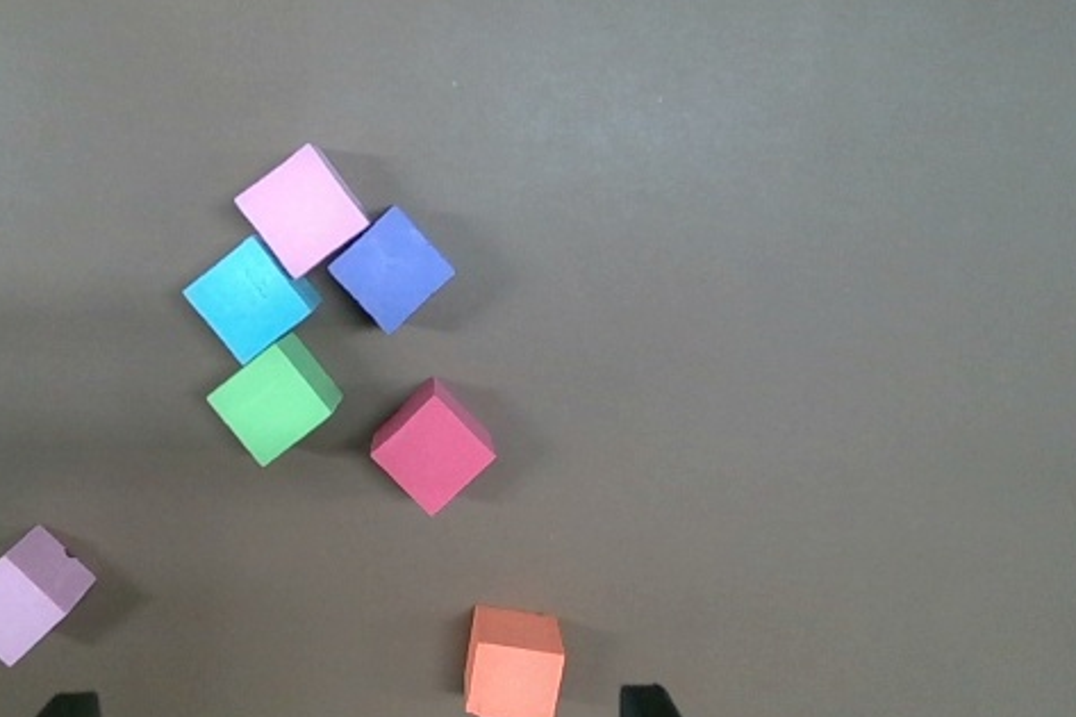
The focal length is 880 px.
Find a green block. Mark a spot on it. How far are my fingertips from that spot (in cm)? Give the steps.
Where the fingertips would meet: pixel (363, 699), depth: about 16.4 cm
Green block: pixel (283, 397), depth: about 57.3 cm
Ahead = object depth - fingertip depth = 57.3 - 16.4 = 40.9 cm
Right of the fingertips: about -7.9 cm
Down from the fingertips: about -4.8 cm
Total distance = sqrt(ahead^2 + right^2 + down^2) = sqrt(40.9^2 + (-7.9)^2 + (-4.8)^2) = 41.9 cm
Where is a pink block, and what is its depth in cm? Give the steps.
Location: (303, 210)
Opposite edges: (273, 171), (333, 252)
Size in the image = sqrt((333 - 273)^2 + (252 - 171)^2) = 101 px
True size: about 6.1 cm
Depth = focal length * true size / size in the image = 880 * 6.1 / 101 = 53.1 cm
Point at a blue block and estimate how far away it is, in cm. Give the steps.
Location: (246, 297)
Opposite edges: (223, 260), (284, 333)
Size in the image = sqrt((284 - 223)^2 + (333 - 260)^2) = 95 px
True size: about 6.0 cm
Depth = focal length * true size / size in the image = 880 * 6.0 / 95 = 55.6 cm
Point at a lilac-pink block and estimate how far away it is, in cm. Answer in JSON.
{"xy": [30, 590], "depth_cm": 60.3}
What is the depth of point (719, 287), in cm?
61.1
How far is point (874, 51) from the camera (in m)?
0.577
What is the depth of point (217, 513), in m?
0.653
